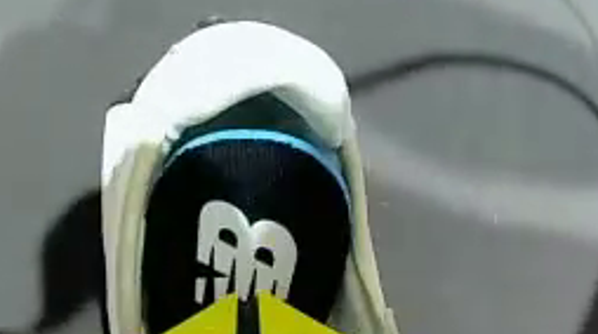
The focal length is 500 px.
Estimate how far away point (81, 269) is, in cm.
20.0
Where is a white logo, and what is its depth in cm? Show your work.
Location: (250, 257)
Edge pixels: (198, 249), (295, 249)
Size in pixels = 295 − 198 = 97 px
True size ≈ 2.7 cm
Depth = focal length × true size ÷ size in pixels = 500 × 2.7 ÷ 97 = 13.9 cm
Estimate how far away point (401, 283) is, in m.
0.235
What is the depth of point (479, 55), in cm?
27.2
